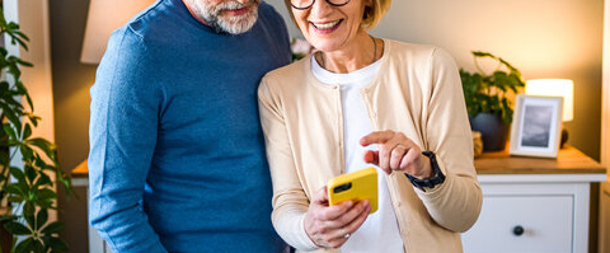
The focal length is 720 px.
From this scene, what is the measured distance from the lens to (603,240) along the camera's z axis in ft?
9.86

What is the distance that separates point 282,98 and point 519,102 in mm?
1604

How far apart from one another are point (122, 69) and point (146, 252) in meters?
0.34

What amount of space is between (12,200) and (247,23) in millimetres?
1286

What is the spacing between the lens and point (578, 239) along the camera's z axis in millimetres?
2556

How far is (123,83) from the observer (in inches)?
50.8

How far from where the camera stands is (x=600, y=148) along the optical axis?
3.07 meters

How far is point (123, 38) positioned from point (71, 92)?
184 centimetres

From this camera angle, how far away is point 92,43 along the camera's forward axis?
8.76 feet

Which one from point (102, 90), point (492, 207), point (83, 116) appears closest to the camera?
point (102, 90)

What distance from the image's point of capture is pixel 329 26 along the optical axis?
1305 mm

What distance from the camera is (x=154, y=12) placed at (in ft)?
4.56

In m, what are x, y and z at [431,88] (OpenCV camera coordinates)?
(0.23, -0.07, 1.33)

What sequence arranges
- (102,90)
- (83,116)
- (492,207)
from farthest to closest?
(83,116), (492,207), (102,90)

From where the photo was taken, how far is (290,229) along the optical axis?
51.2 inches

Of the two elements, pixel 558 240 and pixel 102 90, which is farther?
pixel 558 240

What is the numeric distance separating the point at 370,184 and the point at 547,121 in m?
1.69

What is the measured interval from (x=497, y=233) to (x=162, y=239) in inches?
58.9

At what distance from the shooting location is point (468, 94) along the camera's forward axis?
2.78 meters

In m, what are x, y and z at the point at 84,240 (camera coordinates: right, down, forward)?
(-0.95, 0.49, 3.13)

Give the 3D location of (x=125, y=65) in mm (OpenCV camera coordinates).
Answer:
(-322, -109, 1294)

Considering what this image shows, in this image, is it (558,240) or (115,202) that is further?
(558,240)

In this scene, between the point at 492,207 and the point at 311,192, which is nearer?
the point at 311,192
